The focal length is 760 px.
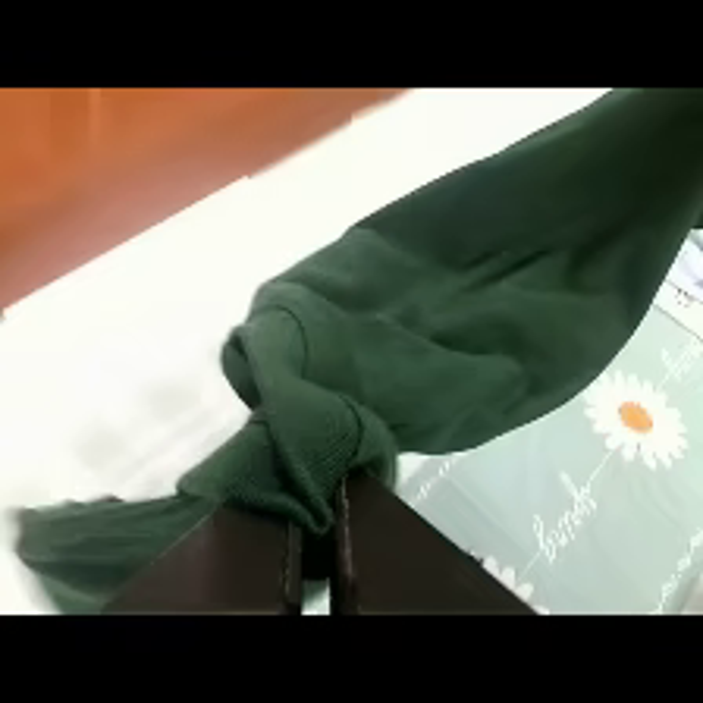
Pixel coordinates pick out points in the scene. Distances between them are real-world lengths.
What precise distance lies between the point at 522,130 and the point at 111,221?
24.63 inches

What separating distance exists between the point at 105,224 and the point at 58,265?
2.91 inches

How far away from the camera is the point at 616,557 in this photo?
2.339 ft

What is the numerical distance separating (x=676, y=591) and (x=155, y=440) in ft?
1.651

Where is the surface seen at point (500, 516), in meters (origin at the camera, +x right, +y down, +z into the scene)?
(0.163, 0.144, 0.712)

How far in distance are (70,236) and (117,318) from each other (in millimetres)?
115

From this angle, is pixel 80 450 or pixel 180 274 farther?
pixel 180 274

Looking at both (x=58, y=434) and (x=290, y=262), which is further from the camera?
(x=290, y=262)

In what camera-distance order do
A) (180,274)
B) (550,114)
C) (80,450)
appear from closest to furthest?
(80,450) → (180,274) → (550,114)

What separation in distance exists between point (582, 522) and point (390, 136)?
1.869 feet

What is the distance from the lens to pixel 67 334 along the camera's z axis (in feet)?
2.355

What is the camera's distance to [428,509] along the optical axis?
69.9 cm

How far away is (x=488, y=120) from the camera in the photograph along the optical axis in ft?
3.600

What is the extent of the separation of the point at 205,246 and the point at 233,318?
10.2 cm

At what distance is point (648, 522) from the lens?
74.5 cm

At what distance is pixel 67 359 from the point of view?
70.3 cm

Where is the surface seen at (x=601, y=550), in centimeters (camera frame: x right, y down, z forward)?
(25.9, 17.7, 71.4)

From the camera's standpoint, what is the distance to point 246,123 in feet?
3.065

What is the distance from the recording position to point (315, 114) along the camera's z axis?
1008 millimetres

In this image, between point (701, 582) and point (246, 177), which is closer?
point (701, 582)

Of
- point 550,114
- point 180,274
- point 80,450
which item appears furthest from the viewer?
point 550,114

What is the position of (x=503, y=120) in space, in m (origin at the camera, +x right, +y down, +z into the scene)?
(0.258, -0.357, 1.106)

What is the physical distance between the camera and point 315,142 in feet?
3.199
